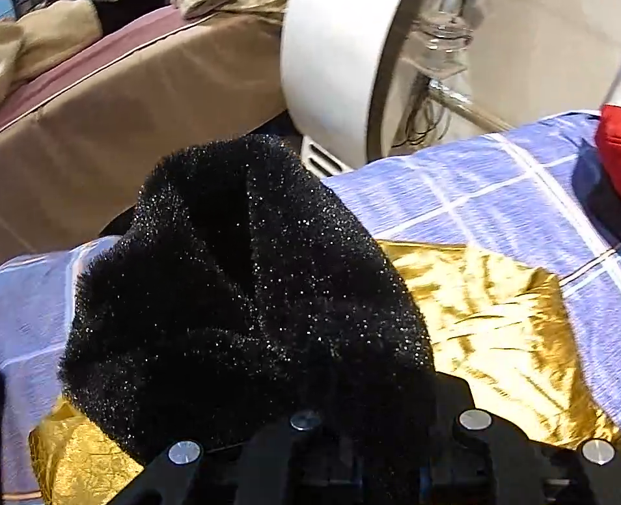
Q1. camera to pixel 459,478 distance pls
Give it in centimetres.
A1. Around 6.6 cm.

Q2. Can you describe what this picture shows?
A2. A gripper's dark jaws are at the bottom edge, near a sparkly black fabric item and a shiny cloth on a checked cover, with another covered piece of furniture and a white rounded object behind.

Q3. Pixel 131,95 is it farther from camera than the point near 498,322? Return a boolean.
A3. true

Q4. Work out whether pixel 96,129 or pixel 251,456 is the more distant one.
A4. Pixel 96,129 sits farther back.

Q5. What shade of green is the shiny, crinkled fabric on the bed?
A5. It's gold, not green.

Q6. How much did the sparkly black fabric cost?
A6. The photo can't tell me what it cost.

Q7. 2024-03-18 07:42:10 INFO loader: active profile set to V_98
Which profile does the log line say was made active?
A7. V_98

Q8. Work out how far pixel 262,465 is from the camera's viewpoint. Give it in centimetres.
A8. The camera is 6.9 cm from pixel 262,465.

